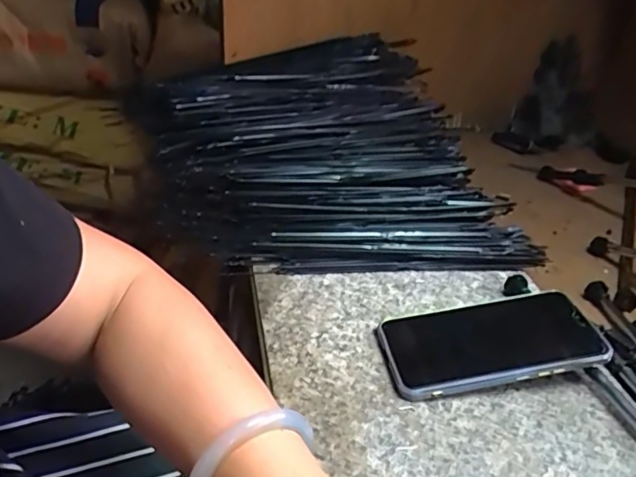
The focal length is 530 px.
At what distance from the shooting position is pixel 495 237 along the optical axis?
20.15 inches

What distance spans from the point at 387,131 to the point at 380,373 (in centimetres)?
33.4

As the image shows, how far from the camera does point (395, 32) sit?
2.625ft

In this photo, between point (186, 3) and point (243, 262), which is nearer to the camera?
point (243, 262)

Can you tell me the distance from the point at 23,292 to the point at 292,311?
226 mm

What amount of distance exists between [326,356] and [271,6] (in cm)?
48.7

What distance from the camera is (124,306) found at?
295 millimetres

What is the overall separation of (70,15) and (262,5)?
0.55m

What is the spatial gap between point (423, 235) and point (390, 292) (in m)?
0.08

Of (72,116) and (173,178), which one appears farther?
(72,116)

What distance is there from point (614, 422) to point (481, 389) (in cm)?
9.3

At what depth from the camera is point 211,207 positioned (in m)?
0.53

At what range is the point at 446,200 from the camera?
1.802 ft

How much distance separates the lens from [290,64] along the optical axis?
705 millimetres

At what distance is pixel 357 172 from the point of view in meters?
0.58

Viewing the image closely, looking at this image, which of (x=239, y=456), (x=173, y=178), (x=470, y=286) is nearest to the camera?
(x=239, y=456)

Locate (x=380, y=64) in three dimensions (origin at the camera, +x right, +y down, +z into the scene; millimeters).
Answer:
(81, -228, 689)

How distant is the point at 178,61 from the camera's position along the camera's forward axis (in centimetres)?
111.4

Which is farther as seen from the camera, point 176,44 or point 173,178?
point 176,44

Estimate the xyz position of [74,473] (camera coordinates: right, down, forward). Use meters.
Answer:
(-0.197, 0.191, 0.427)

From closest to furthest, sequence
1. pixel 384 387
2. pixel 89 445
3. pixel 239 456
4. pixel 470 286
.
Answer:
pixel 239 456
pixel 384 387
pixel 89 445
pixel 470 286

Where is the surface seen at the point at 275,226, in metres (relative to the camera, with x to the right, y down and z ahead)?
(-0.041, -0.012, 0.511)

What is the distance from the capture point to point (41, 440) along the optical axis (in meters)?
0.42
